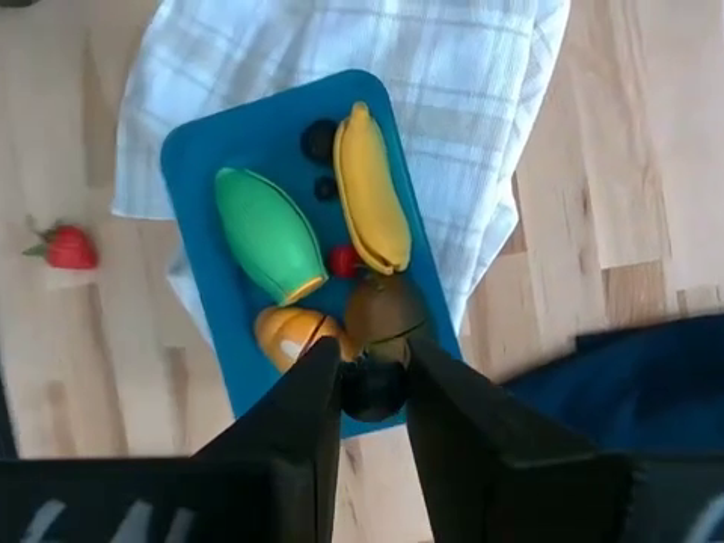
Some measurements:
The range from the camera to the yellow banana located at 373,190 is 0.28 m.
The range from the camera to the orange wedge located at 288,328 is 0.29 m.
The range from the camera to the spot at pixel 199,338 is 0.35 m.
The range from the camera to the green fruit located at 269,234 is 0.28 m.
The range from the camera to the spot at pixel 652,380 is 0.32 m.
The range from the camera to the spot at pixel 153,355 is 0.36 m.
